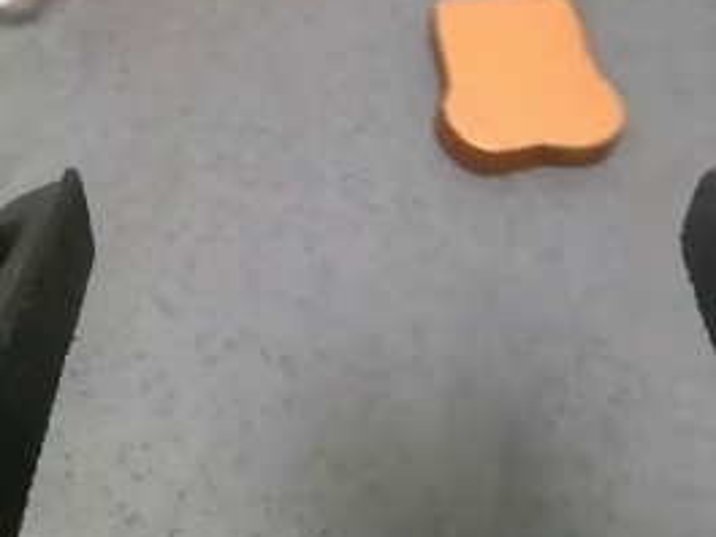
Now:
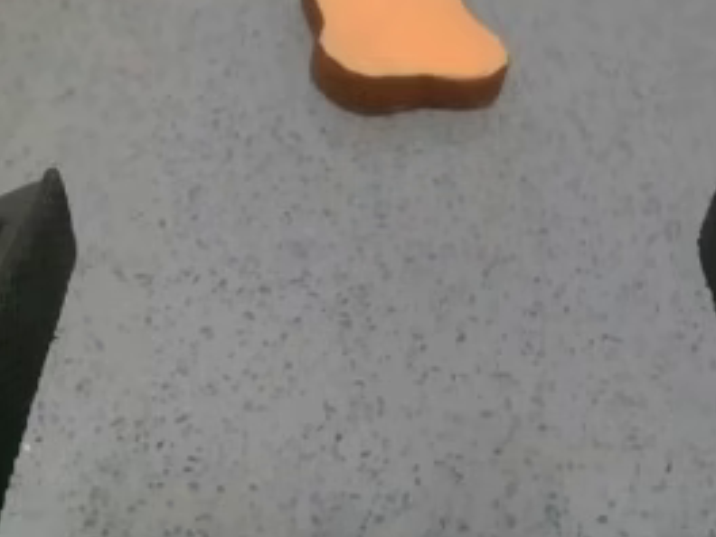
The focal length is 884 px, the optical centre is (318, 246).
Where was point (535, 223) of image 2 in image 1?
[632, 303]
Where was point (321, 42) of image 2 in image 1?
[445, 106]
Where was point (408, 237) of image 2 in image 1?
[512, 319]
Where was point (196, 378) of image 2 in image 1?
[327, 460]
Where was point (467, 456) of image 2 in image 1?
out of view
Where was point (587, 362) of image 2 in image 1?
[660, 454]
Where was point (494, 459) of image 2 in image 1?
out of view
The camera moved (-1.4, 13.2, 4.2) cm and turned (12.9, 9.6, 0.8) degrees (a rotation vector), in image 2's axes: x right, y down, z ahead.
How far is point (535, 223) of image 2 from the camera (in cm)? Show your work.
In image 1: (632, 303)
Lens distortion: small
Without the rotation = (632, 303) rotated by (-12.9, -9.6, -0.8) degrees = (484, 499)
Disparity in y = 499 − 223 = 276 px
Pixels from centre = 499 − 246 = 253 px
Depth = (focal length × move down − pixels from centre × move ahead) ÷ disparity = (884 × 13.2 − 253 × 4.2) ÷ 276 = (11668.8 − 1062.6) ÷ 276 = 10606.2 ÷ 276 = 38.4 cm
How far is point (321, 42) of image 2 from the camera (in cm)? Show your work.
In image 1: (445, 106)
Lens distortion: small
Without the rotation = (445, 106) rotated by (-12.9, -9.6, -0.8) degrees = (294, 306)
Disparity in y = 306 − 42 = 264 px
Pixels from centre = 306 − 246 = 60 px
Depth = (focal length × move down − pixels from centre × move ahead) ÷ disparity = (884 × 13.2 − 60 × 4.2) ÷ 264 = (11668.8 − 252) ÷ 264 = 11416.8 ÷ 264 = 43.2 cm
